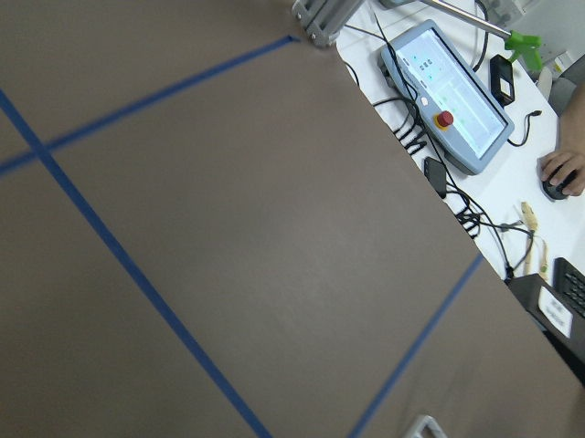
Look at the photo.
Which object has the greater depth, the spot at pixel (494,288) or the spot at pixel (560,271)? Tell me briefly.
Looks like the spot at pixel (560,271).
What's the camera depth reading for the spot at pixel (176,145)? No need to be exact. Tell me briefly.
Somewhere near 44 centimeters.
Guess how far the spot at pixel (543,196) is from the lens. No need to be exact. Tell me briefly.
It's roughly 93 centimeters from the lens.
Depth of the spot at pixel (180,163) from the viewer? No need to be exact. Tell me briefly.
I'd estimate 44 centimeters.
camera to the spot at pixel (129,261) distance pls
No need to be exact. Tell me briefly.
Estimated at 38 centimeters.
